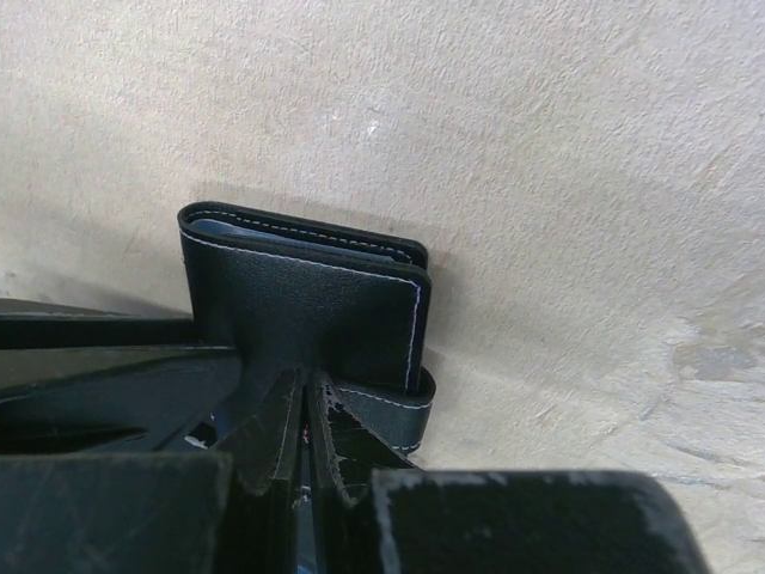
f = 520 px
What's the distance from the claw tips to the plain black pouch, in inches? Return JSON. -> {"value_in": 1}
